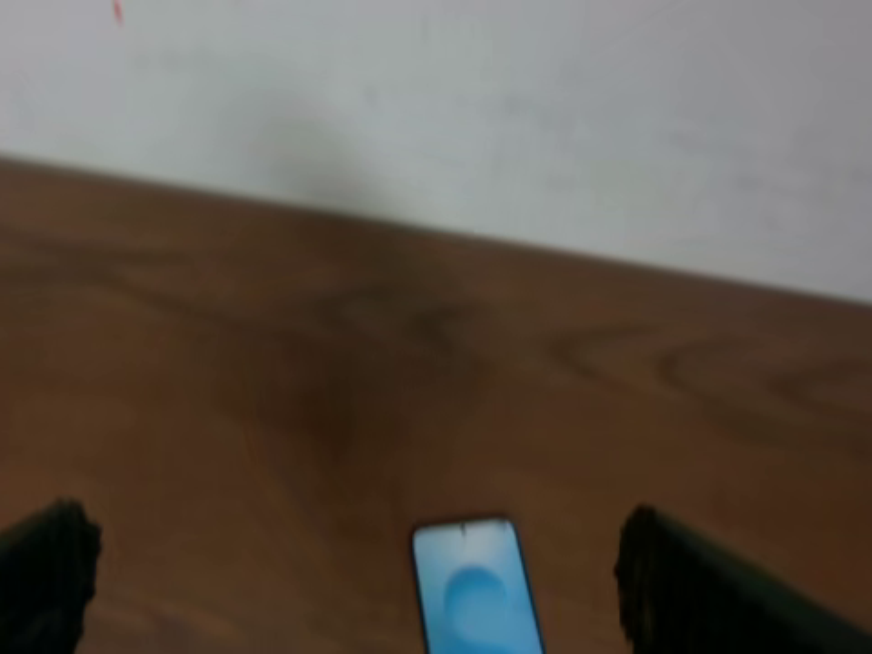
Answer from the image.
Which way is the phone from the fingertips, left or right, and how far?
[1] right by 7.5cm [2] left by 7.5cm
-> [1]
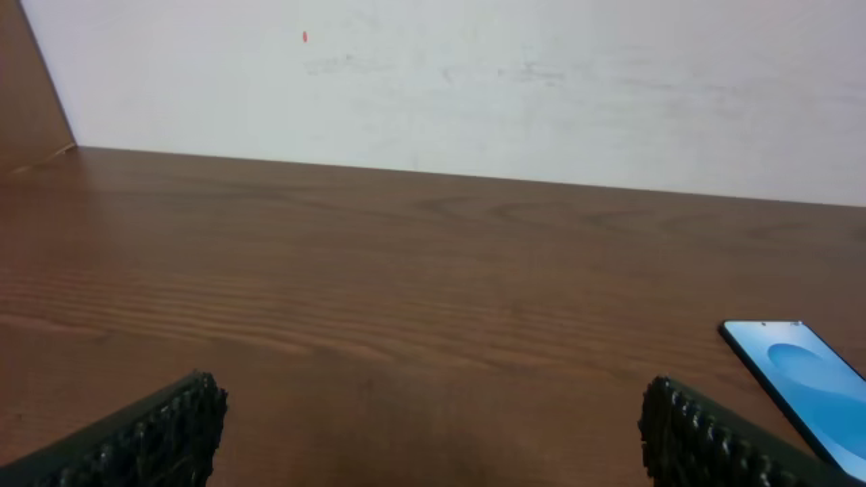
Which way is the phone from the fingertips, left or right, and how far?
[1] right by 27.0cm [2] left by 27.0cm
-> [1]
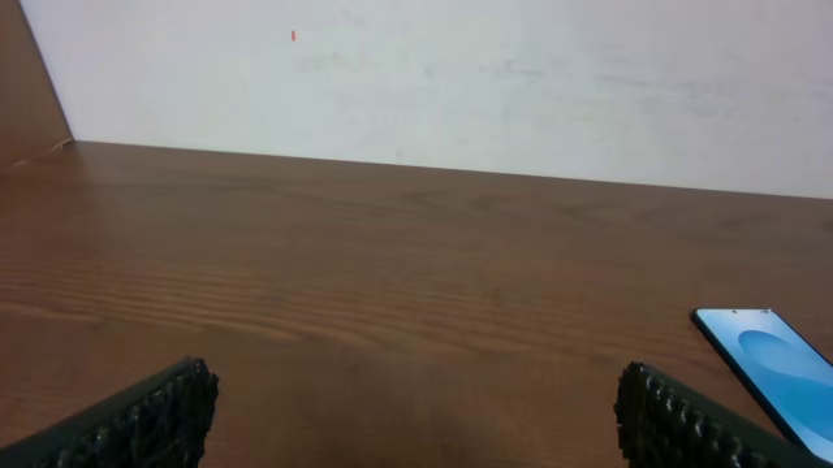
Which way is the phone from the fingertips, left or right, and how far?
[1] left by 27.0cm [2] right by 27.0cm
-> [2]
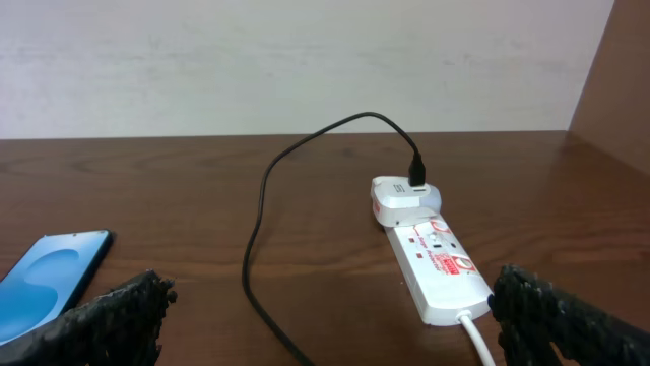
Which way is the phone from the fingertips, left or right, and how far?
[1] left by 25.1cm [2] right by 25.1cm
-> [1]
